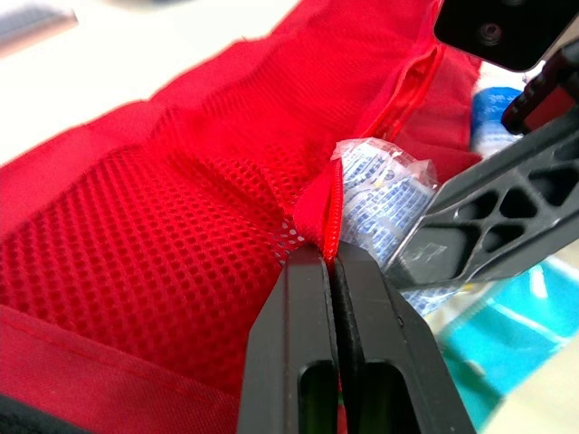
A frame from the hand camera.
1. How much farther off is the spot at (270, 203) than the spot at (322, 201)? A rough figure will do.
3cm
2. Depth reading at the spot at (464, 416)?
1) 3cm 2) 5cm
2)
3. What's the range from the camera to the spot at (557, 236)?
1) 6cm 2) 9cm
2)
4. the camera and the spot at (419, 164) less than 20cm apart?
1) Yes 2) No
1)
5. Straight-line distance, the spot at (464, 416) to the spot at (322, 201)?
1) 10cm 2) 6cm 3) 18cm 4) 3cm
2)
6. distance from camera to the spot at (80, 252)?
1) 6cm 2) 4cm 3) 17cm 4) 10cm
4)
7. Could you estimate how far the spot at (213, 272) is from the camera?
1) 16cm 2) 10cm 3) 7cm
2)
